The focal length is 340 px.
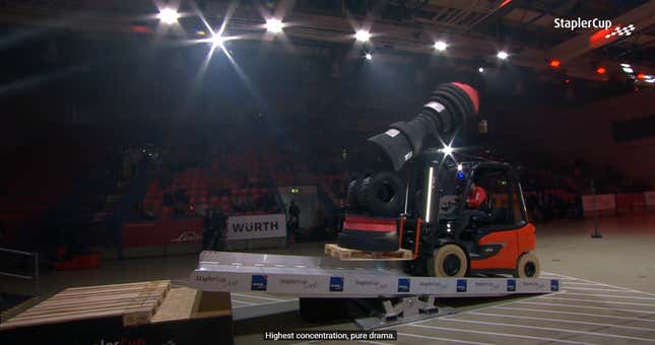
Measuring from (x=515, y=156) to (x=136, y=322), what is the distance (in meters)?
23.2

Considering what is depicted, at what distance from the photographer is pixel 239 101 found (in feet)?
60.1

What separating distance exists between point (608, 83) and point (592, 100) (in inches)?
255

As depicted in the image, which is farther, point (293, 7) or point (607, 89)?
point (607, 89)

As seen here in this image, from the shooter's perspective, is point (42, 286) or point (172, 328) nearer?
point (172, 328)

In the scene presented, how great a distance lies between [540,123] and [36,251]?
2694 centimetres

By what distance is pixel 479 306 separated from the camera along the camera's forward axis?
15.7 ft

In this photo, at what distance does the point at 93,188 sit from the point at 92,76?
4.89m

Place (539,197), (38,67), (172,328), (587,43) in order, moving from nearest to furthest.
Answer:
(172,328) < (587,43) < (38,67) < (539,197)

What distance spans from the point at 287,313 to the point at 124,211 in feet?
27.7

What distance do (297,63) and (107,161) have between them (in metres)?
10.0

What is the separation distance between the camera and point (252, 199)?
43.4ft

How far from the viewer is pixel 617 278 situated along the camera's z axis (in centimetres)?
616

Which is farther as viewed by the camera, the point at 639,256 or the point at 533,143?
the point at 533,143

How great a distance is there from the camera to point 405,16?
966 centimetres

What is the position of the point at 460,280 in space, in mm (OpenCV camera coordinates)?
(1735, 1410, 4480)

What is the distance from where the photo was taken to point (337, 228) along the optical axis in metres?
12.6

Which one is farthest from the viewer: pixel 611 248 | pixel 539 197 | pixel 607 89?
pixel 607 89

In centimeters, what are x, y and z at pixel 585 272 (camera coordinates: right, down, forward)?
(504, 196, 672)

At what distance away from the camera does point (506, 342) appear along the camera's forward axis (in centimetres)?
362

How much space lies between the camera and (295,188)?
14.6 m

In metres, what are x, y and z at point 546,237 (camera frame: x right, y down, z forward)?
(7.19, 2.15, 11.26)

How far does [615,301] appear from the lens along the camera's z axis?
4895 mm
